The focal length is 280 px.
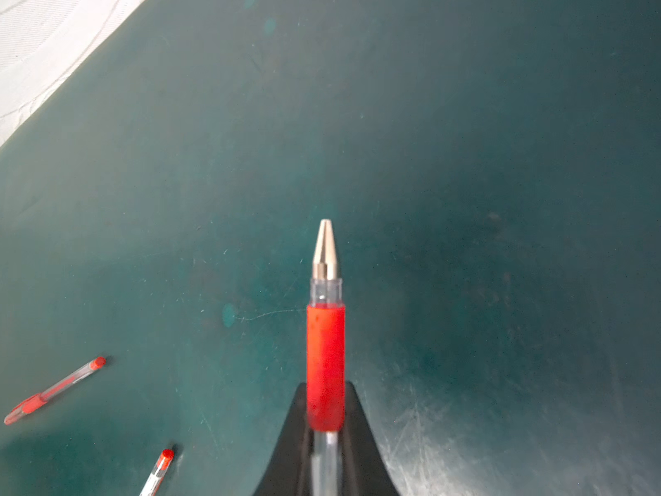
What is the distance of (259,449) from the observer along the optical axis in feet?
0.56

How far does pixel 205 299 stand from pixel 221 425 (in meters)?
0.08

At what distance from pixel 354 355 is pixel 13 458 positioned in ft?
1.25

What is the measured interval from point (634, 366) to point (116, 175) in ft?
1.33

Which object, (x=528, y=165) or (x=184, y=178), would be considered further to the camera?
(x=184, y=178)

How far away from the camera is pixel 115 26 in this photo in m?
0.35

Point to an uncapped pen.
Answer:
(324, 365)

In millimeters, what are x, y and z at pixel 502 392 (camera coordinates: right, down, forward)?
(76, 60, 127)

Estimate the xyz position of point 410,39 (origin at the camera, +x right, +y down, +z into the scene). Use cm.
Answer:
(5.0, -12.3, 17.5)

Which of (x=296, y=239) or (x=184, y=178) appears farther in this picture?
(x=184, y=178)

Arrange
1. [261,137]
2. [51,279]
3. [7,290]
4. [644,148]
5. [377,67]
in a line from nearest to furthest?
1. [644,148]
2. [377,67]
3. [261,137]
4. [51,279]
5. [7,290]

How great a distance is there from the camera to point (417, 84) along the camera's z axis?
16.8cm

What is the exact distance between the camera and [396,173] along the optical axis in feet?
0.54

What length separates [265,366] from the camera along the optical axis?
0.581 ft

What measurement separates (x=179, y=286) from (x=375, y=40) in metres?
0.22

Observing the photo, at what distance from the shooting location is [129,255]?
0.834 feet

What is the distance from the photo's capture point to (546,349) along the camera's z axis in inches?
4.88

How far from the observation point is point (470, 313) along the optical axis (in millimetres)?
137
